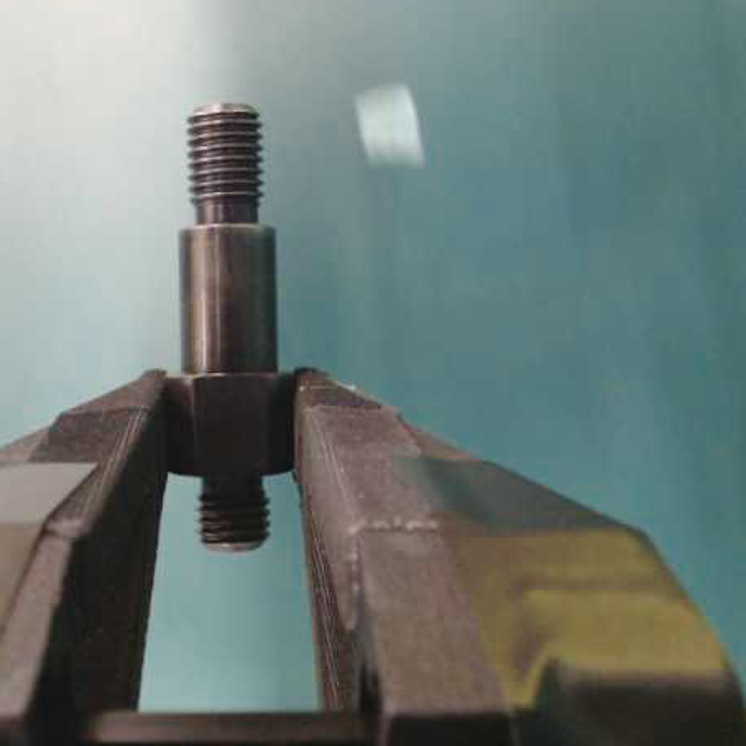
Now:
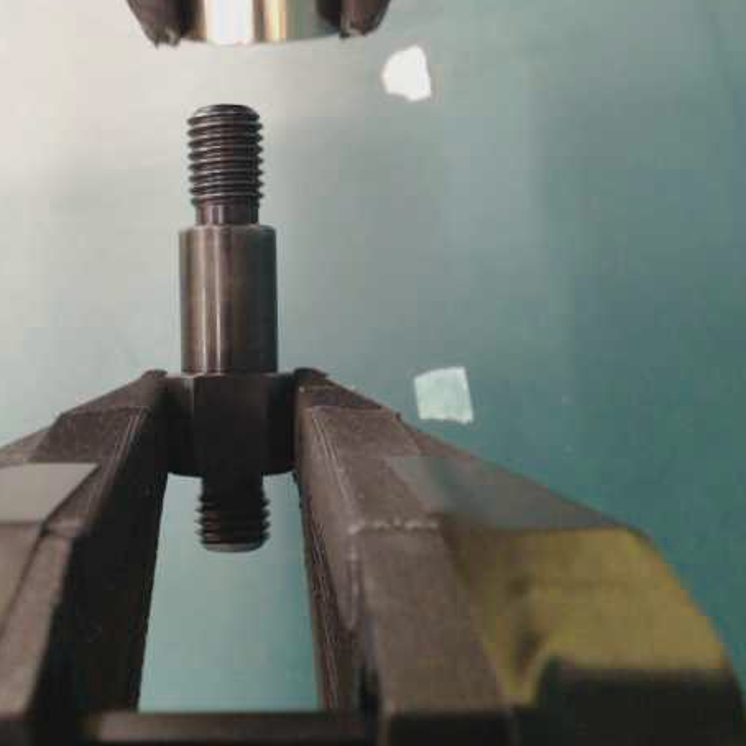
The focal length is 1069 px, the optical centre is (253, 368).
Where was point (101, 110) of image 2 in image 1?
out of view
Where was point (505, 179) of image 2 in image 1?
out of view
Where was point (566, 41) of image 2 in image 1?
out of view
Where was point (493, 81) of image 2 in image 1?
out of view
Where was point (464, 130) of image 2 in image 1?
out of view
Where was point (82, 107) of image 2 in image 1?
out of view
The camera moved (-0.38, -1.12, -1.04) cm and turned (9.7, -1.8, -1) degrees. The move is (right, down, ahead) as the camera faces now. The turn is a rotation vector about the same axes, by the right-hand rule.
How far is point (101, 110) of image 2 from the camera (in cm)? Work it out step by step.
In image 1: out of view, so can't triangulate
Depth ≈ 27.8 cm
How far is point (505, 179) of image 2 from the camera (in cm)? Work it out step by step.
In image 1: out of view, so can't triangulate
Depth ≈ 25.2 cm
